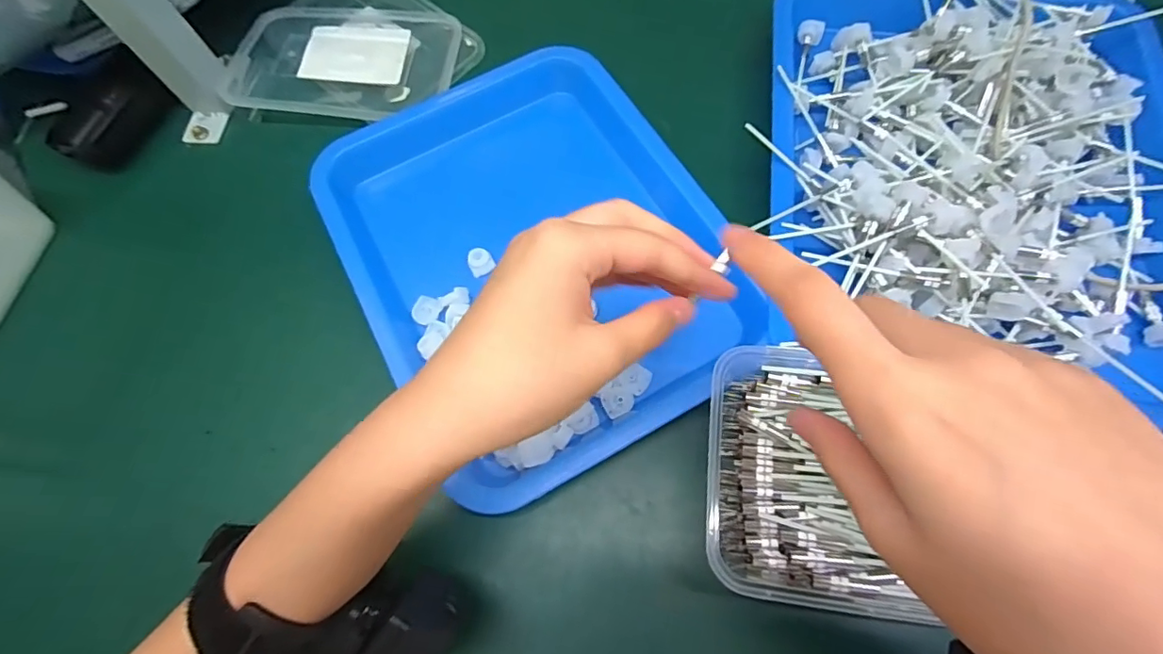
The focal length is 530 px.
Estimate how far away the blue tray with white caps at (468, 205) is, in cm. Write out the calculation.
Edges: (440, 96), (636, 442)
True span ≈ 26.5 cm
Span in pixels = √((636 − 440)² + (442 − 96)²) = 398 px
Distance = focal length × true span / span in pixels = 530 × 26.5 / 398 = 35.3 cm
